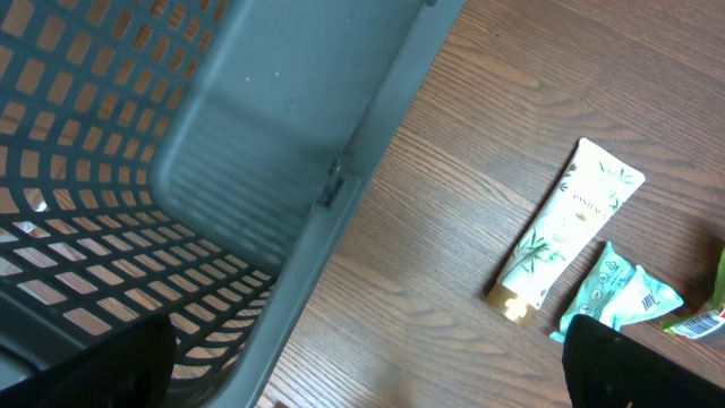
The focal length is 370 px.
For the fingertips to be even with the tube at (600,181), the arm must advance 29 cm.
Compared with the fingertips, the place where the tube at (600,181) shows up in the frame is higher.
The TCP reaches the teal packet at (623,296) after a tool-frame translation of 26 cm to the right, 17 cm down and 22 cm forward.
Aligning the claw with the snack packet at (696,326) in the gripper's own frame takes 34 cm to the right and 20 cm down.
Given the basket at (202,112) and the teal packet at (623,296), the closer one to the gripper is the teal packet.
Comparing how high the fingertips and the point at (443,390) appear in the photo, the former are higher.
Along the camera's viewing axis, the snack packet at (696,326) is 37 cm out.
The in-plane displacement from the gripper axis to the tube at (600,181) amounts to 25 cm to the right and 8 cm down.
